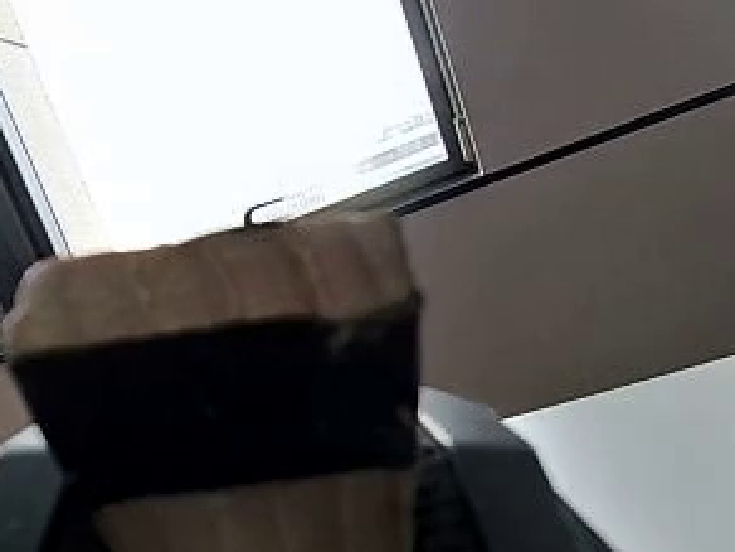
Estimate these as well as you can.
Input: Where along the depth axis is the surface at (482,167), counting from the camera in cm?
Output: 146.6 cm
Input: Is the surface at (386,454) in excess of 5 cm from the lens?
Output: yes
Input: Is the surface at (728,538) farther from the camera than the surface at (698,432), or is it the other way around?
Output: the surface at (698,432)
Input: how far is the surface at (386,454) from the surface at (474,535) in real life
Measure in cm.
Output: 1.1 cm
Input: How far does the surface at (217,528) sit from the surface at (482,167) in cm?
Output: 142.9 cm
Input: does the surface at (217,528) sit further than 20 cm away from the lens
Output: no
Input: Camera-to-surface at (263,306) range in cm?
Output: 5.9 cm
Input: Distance of the surface at (474,535) from camera < 10 cm?
Output: yes
